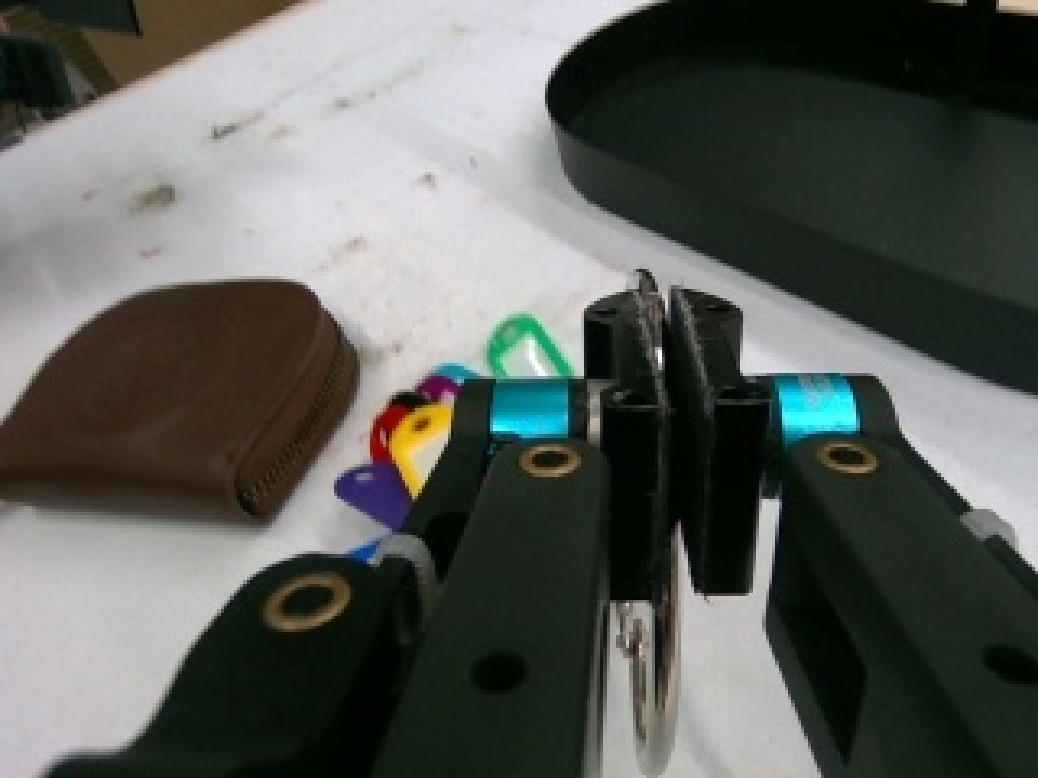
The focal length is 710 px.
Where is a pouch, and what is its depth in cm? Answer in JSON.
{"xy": [173, 419], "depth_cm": 20.8}
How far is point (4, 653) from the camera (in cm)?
19.7
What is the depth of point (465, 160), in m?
0.335
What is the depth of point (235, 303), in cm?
24.1
